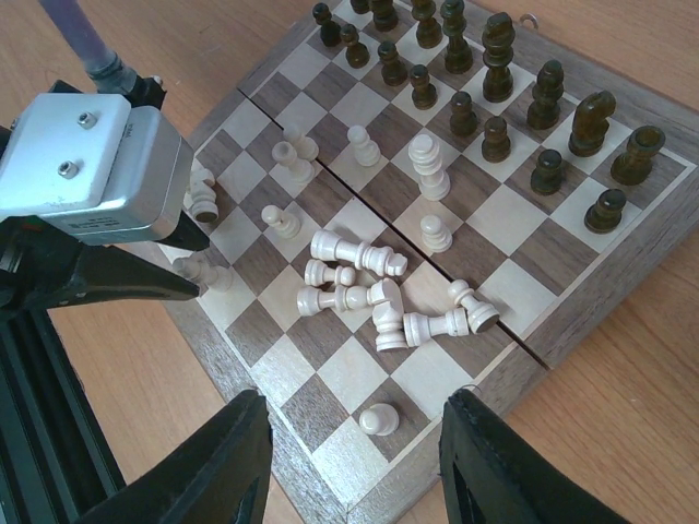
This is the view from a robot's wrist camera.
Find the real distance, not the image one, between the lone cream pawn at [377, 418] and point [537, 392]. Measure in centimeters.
8.6
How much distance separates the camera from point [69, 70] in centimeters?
44.7
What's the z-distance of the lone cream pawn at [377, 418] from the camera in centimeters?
21.2
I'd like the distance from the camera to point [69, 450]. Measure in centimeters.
31.5
